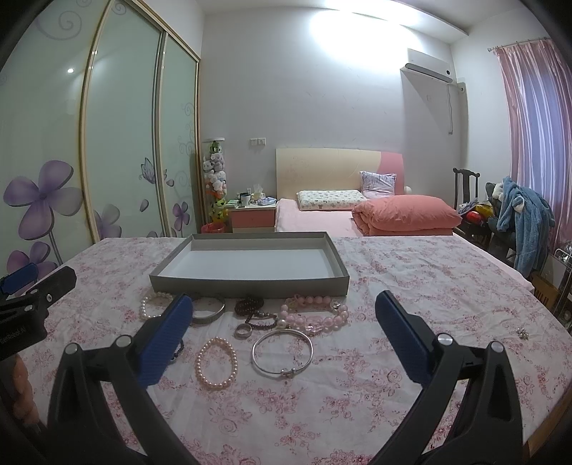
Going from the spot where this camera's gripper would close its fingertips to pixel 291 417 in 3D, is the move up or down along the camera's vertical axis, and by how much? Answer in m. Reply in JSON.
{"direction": "down", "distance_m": 0.128}

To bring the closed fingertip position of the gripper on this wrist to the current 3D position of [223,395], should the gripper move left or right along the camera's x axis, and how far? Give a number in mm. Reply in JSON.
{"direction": "left", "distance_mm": 61}

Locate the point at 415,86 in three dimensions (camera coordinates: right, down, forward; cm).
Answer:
(167.1, -189.1, 197.2)

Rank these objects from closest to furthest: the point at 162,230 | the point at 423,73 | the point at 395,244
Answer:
the point at 395,244 < the point at 162,230 < the point at 423,73

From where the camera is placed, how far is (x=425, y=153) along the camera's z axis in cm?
225.2

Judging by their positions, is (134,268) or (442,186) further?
(442,186)

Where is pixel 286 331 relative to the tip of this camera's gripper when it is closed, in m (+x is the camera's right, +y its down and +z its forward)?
(0.001, 0.087, 0.129)

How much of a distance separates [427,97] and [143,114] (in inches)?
123.75

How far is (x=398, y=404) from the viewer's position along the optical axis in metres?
0.141

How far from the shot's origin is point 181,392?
0.530ft

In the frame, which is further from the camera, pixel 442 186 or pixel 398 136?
pixel 442 186

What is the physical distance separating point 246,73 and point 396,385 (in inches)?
108.09

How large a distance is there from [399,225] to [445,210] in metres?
0.392

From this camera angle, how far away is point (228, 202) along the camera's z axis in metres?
2.190

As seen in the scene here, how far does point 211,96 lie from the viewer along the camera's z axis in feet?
6.763

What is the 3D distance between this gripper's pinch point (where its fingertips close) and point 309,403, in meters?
0.128

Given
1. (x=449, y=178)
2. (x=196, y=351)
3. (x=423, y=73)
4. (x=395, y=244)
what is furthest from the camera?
(x=449, y=178)

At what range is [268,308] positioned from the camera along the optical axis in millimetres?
304

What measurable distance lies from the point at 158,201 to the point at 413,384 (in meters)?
1.844

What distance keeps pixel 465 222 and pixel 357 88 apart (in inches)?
75.31

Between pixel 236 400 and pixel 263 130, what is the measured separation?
2432 mm

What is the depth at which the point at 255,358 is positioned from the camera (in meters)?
0.216

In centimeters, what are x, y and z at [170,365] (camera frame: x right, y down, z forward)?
(-13.0, 15.1, 19.2)

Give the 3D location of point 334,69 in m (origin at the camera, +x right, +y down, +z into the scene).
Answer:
(0.573, -1.890, 1.967)

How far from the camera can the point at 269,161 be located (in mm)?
2324

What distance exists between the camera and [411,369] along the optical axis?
2.45 inches

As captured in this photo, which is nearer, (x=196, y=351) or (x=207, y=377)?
(x=207, y=377)
